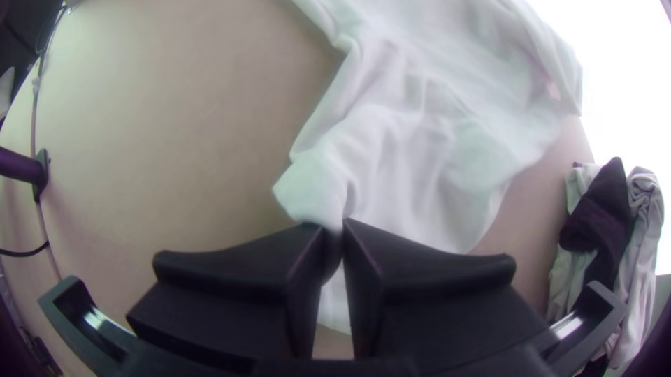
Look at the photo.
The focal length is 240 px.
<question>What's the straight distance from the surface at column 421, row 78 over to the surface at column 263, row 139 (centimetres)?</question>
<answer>12.9 cm.</answer>
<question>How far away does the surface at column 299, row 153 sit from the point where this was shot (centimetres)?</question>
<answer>15.9 cm.</answer>
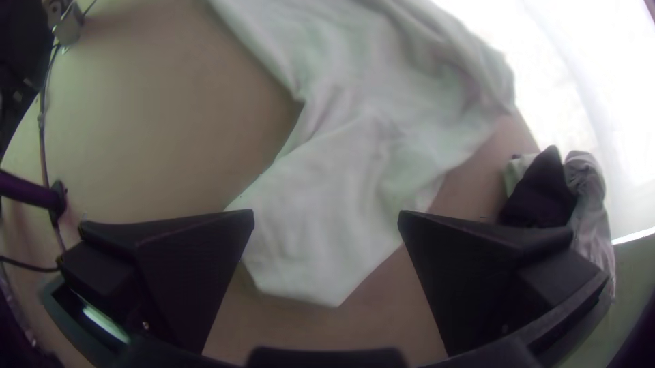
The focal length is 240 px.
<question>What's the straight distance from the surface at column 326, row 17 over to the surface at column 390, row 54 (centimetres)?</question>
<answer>10.9 cm.</answer>
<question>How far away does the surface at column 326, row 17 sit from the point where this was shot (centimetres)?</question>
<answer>30.1 cm.</answer>
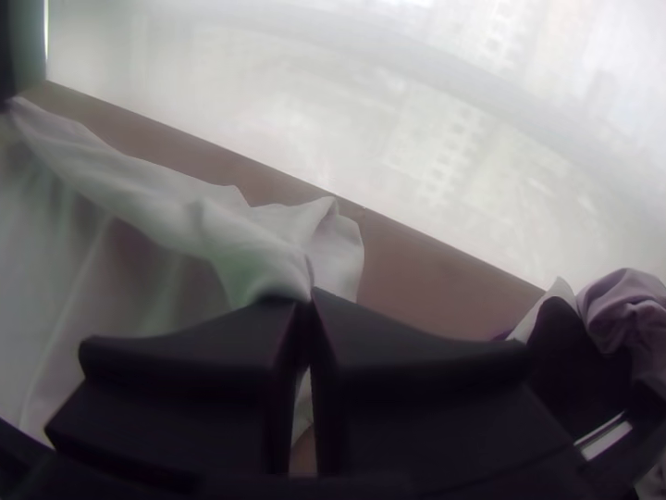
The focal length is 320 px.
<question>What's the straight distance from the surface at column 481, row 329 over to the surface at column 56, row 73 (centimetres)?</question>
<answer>118.5 cm.</answer>
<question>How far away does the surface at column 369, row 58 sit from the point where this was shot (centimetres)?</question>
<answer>40.1 cm.</answer>
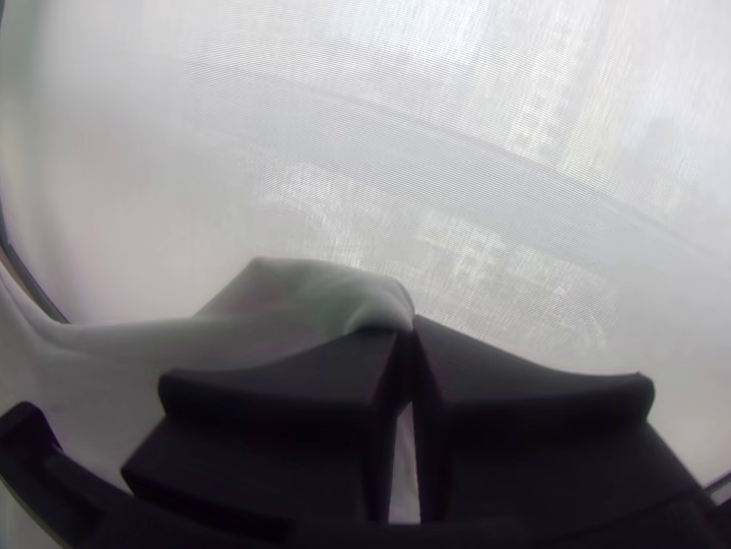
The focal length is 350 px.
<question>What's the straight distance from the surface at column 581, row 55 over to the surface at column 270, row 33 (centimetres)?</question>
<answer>28.6 cm.</answer>
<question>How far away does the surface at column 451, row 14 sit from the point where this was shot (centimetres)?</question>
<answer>22.6 cm.</answer>
